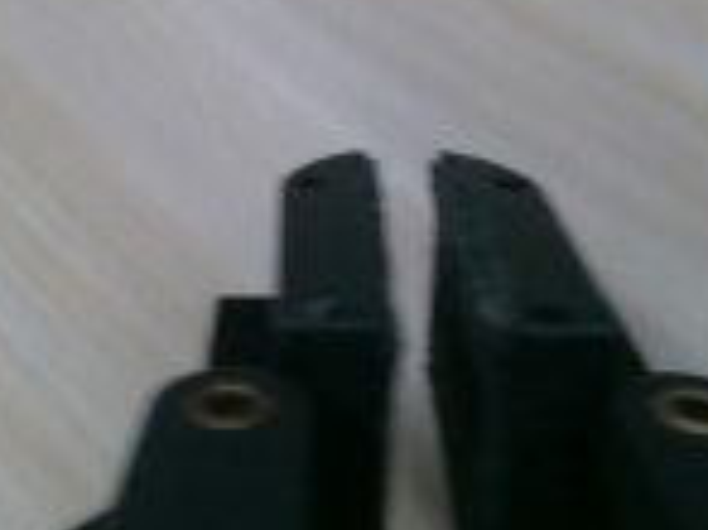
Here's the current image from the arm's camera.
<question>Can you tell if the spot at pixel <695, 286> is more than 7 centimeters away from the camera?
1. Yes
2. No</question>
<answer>1</answer>
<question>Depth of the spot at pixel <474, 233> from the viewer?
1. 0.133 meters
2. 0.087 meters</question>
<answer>2</answer>
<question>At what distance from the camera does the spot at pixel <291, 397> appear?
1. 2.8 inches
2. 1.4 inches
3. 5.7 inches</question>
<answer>1</answer>
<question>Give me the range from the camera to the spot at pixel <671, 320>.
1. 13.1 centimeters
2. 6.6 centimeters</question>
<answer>1</answer>
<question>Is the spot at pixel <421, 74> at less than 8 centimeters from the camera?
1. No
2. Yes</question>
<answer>1</answer>
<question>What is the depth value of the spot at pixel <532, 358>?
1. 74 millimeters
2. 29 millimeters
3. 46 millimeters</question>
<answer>1</answer>
